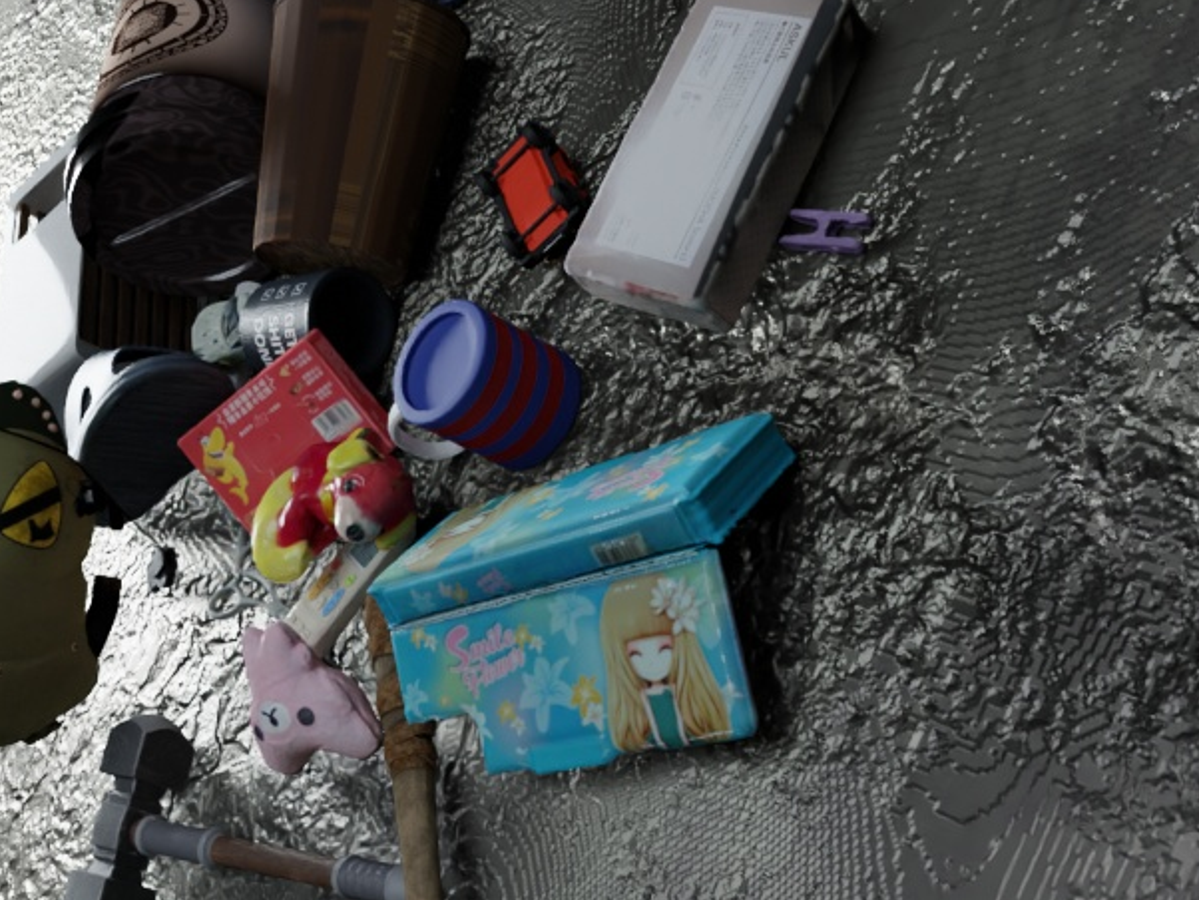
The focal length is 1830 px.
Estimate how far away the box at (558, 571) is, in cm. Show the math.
Edges: (407, 719), (773, 421)
Physical size across the line of sight ≈ 23.7 cm
Size in the image = sqrt((773 - 407)^2 + (719 - 421)^2) = 472 px
Distance from the camera = focal length * physical size / size in the image = 1830 * 23.7 / 472 = 91.9 cm
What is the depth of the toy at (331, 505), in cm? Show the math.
Edges: (249, 537), (408, 473)
Physical size across the line of sight ≈ 10.3 cm
Size in the image = sqrt((408 - 249)^2 + (537 - 473)^2) = 171 px
Distance from the camera = focal length * physical size / size in the image = 1830 * 10.3 / 171 = 110.2 cm
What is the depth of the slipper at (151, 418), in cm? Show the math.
Edges: (200, 359), (116, 517)
Physical size across the line of sight ≈ 12.5 cm
Size in the image = sqrt((200 - 116)^2 + (517 - 359)^2) = 179 px
Distance from the camera = focal length * physical size / size in the image = 1830 * 12.5 / 179 = 127.8 cm
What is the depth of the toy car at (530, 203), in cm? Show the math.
Edges: (502, 150), (567, 243)
Physical size across the line of sight ≈ 6.7 cm
Size in the image = sqrt((567 - 502)^2 + (243 - 150)^2) = 113 px
Distance from the camera = focal length * physical size / size in the image = 1830 * 6.7 / 113 = 108.5 cm
